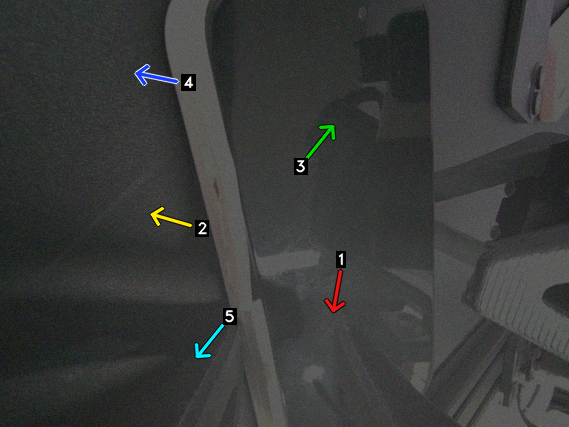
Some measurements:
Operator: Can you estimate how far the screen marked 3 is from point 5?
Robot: Roughly 6.0 centimeters
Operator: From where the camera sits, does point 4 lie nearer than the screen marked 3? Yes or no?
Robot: Yes
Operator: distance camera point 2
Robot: Roughly 7.6 centimeters
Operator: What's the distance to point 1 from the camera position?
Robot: Roughly 10.2 centimeters
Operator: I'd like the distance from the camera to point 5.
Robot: Roughly 7.2 centimeters
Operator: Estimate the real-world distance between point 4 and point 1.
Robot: Roughly 7.4 centimeters
